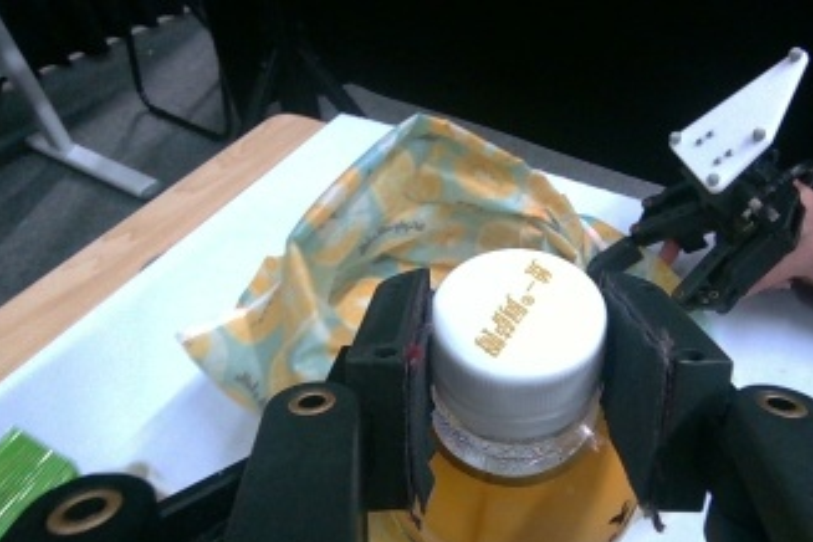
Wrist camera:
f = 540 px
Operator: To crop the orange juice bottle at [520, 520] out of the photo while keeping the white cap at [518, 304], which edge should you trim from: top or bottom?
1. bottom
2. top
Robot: 1
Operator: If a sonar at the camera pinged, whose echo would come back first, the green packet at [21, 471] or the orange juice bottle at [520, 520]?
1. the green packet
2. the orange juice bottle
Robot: 2
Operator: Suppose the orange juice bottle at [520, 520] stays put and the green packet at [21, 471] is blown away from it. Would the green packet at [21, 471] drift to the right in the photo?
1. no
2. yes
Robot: 1
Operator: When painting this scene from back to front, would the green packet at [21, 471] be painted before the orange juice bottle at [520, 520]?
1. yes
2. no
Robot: 1
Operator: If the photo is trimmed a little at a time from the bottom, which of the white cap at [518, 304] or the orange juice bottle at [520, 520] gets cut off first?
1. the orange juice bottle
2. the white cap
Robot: 1
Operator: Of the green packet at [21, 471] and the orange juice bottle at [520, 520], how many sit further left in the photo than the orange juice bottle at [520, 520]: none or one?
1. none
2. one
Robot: 2
